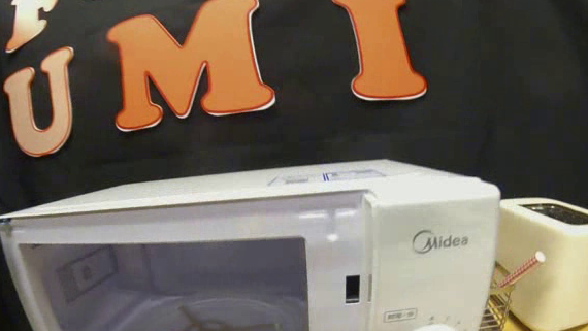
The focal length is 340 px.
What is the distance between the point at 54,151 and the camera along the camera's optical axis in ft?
2.115

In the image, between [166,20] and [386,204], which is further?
[166,20]

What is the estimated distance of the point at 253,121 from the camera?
623 mm

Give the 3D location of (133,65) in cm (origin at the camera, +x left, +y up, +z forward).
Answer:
(33.3, 25.9, 62.4)

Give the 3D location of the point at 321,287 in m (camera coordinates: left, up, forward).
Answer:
(-0.021, -0.091, 0.205)

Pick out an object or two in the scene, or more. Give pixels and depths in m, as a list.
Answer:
- white microwave oven [429,241]: 0.165 m

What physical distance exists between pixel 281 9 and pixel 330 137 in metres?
0.319

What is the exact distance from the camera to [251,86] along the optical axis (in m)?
0.619

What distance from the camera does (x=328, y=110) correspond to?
2.032 ft

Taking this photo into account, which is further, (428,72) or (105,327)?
(428,72)

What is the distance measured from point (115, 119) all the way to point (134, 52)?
0.177 m

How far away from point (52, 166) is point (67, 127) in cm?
11.9

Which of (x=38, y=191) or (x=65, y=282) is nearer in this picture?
(x=65, y=282)

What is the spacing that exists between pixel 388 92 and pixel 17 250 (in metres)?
0.651

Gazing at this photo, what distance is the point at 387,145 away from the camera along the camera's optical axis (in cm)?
61.9

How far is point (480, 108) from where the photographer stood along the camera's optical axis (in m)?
0.611

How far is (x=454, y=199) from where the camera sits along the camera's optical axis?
0.164 m

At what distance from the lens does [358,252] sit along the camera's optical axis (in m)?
0.199
